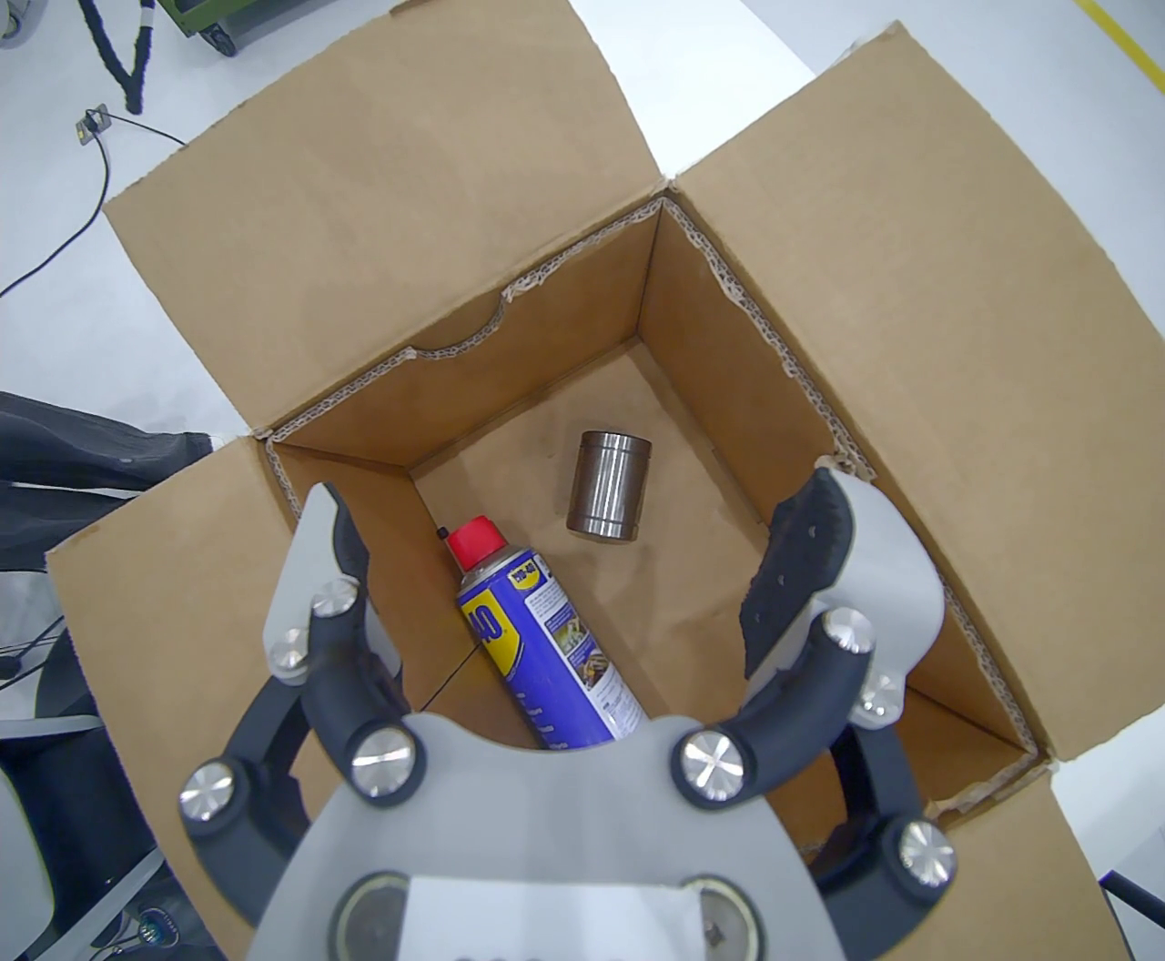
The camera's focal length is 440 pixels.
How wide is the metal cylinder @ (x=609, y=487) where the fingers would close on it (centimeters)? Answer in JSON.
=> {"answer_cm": 5}
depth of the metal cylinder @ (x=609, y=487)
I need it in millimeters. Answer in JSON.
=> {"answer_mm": 289}
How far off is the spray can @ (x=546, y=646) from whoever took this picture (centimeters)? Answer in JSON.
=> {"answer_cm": 27}
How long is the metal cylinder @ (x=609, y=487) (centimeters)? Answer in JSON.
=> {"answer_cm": 7}
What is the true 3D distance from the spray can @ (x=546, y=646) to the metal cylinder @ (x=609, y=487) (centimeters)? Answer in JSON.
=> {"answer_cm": 11}
